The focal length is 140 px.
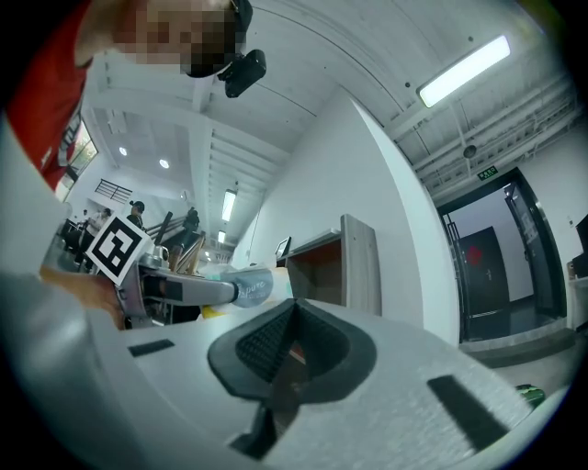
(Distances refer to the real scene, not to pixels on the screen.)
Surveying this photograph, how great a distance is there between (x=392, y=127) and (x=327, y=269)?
1.703m

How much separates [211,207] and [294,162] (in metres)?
2.882

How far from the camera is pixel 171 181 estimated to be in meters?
2.896

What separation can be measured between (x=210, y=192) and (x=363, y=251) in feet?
10.956

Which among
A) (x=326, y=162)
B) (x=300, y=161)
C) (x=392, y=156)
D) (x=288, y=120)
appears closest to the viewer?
(x=392, y=156)

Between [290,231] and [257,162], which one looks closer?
[290,231]

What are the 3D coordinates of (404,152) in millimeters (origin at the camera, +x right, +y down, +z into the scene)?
(1421, -1027, 1381)

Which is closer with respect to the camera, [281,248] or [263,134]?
[281,248]

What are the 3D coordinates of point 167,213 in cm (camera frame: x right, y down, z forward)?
(-470.5, -67.7, 403.5)

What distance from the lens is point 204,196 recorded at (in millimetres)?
2602

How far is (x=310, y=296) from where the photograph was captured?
470 mm

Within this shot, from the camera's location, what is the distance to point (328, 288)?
44.2 centimetres

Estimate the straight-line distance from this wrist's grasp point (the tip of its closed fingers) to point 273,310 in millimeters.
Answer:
20

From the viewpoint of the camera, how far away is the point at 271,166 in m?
2.103

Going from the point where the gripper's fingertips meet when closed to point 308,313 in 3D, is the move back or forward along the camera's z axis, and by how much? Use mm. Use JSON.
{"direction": "back", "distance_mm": 18}

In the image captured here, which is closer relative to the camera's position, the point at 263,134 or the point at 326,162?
the point at 326,162

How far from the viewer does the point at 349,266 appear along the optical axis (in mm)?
251

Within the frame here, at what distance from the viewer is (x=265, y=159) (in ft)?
6.508

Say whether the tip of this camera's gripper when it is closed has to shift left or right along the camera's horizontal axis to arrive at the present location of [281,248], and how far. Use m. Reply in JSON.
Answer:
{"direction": "left", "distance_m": 0.079}

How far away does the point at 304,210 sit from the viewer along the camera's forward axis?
801 mm

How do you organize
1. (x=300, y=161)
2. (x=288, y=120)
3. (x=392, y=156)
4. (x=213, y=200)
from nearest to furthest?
(x=392, y=156) < (x=300, y=161) < (x=288, y=120) < (x=213, y=200)

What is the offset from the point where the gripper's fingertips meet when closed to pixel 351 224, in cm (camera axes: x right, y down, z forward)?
(13.4, -7.0, 19.3)

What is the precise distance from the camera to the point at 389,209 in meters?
0.331

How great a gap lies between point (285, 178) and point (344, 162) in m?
1.008

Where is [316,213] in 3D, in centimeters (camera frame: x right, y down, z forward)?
(10.4, -9.0, 66.7)

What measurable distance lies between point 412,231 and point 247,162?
7.776ft

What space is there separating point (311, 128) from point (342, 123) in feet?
2.411
